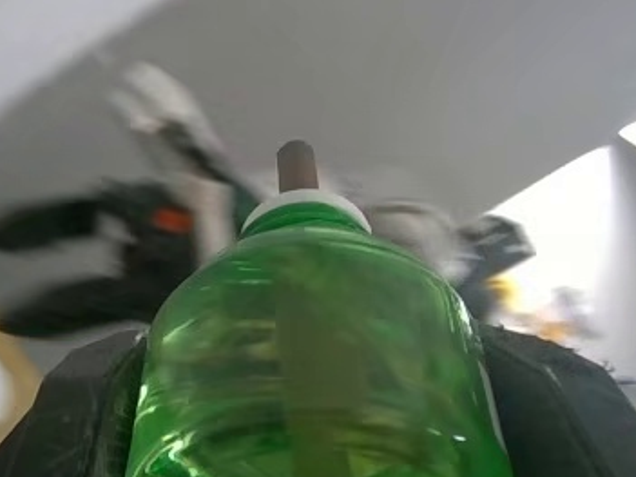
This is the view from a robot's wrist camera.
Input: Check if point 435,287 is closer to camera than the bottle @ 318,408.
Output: No
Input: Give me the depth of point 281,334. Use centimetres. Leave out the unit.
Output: 8.0
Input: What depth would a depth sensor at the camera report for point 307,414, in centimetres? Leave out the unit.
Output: 7.0
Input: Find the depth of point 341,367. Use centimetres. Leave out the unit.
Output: 7.5
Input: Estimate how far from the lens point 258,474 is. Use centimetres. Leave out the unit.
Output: 7.3
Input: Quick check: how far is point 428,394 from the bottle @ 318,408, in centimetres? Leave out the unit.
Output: 1.2
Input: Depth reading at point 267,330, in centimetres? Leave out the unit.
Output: 8.0
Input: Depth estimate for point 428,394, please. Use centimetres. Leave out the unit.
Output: 7.5
